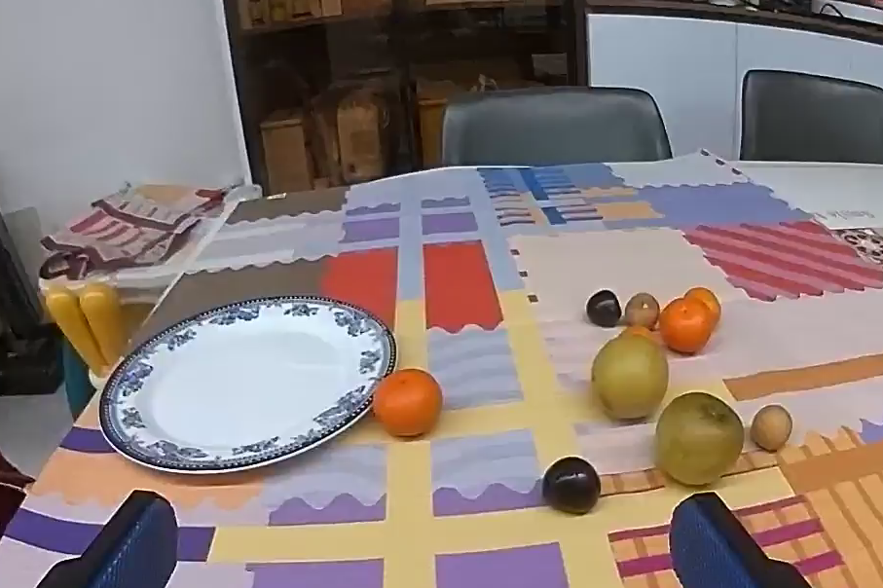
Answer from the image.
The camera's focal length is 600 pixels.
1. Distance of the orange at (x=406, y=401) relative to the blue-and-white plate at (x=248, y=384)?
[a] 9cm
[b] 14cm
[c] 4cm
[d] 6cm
b
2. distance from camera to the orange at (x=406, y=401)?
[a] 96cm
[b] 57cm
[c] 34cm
c
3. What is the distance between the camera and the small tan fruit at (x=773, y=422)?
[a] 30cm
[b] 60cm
a
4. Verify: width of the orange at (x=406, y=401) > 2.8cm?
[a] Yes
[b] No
a
